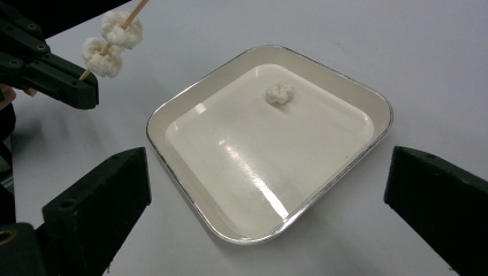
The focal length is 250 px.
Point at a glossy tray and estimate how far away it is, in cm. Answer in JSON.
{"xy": [257, 155], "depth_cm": 18.8}
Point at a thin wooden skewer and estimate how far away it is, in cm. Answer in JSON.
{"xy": [128, 21], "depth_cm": 13.4}
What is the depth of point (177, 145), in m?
0.212
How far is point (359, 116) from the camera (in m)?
0.191
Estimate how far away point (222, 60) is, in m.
0.280
